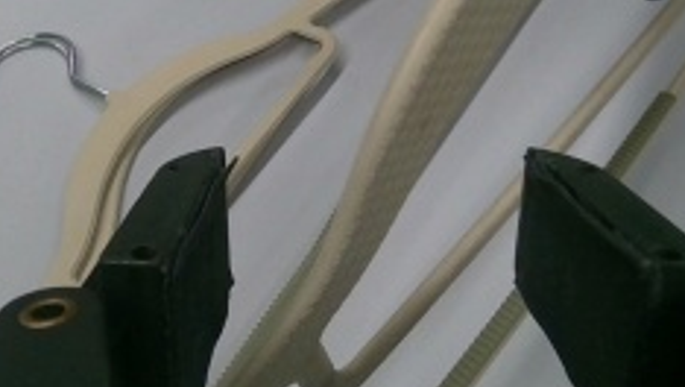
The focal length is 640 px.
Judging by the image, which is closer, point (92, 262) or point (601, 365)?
point (601, 365)

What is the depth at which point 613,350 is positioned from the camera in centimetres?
7.8

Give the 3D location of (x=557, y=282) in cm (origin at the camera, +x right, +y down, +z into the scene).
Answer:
(3.0, 1.2, 9.1)

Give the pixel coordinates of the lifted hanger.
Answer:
(449,57)

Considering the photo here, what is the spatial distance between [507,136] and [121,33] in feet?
0.626

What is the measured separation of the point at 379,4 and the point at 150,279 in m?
0.258

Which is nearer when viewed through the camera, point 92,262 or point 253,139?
point 92,262

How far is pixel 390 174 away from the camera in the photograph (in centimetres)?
8.1

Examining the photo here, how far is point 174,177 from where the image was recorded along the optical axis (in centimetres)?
9.2

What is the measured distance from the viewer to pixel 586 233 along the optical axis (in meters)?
0.083

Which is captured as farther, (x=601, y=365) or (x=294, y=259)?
(x=294, y=259)

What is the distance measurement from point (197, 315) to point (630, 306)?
0.172 feet

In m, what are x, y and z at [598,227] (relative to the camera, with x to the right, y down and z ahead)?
(0.032, 0.004, 0.081)

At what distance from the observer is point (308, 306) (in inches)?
3.38

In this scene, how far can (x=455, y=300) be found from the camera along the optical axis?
227 millimetres

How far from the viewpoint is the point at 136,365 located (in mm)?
75

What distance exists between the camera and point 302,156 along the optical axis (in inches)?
10.30

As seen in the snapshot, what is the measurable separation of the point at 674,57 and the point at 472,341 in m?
0.157
